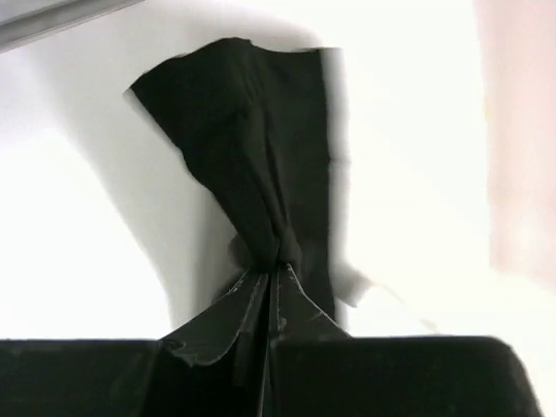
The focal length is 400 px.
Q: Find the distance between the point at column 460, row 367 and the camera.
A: 31 millimetres
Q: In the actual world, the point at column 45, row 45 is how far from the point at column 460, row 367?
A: 269 millimetres
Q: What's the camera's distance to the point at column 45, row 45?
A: 233 millimetres
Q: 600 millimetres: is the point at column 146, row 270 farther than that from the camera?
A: no
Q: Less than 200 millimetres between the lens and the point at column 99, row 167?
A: no
